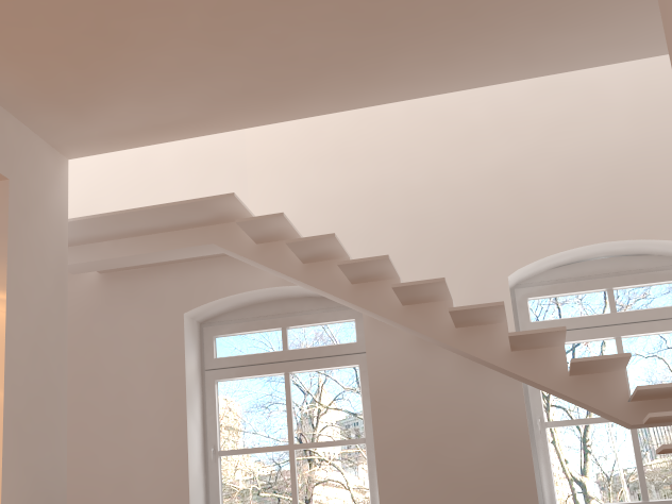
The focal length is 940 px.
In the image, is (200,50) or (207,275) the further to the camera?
(207,275)

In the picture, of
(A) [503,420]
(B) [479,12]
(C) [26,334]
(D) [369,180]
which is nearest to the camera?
(B) [479,12]

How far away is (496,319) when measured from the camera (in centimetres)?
551

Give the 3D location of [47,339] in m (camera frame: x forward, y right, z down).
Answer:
(5.31, -1.66, 0.50)

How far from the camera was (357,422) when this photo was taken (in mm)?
8401

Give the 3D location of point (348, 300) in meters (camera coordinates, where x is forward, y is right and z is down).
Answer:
(5.84, 0.07, 0.30)

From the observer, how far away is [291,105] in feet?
17.9

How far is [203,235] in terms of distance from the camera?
617 cm

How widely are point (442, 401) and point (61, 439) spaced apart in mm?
2449

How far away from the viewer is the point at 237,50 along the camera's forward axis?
190 inches

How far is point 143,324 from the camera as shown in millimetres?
6808

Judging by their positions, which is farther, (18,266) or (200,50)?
(18,266)

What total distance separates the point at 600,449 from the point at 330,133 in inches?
137

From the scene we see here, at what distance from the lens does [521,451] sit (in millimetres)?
6027

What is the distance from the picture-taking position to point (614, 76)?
21.7 feet

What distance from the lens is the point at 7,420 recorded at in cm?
477

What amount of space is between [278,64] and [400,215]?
1.95 metres

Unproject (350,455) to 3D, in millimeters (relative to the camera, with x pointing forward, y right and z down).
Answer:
(8330, 125, 1799)

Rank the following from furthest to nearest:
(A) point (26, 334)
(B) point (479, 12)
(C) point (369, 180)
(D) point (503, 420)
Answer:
1. (C) point (369, 180)
2. (D) point (503, 420)
3. (A) point (26, 334)
4. (B) point (479, 12)

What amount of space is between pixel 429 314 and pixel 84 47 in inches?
99.3

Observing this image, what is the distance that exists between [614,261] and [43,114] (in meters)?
3.89

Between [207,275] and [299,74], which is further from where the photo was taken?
[207,275]

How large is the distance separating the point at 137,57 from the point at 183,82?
0.35 m
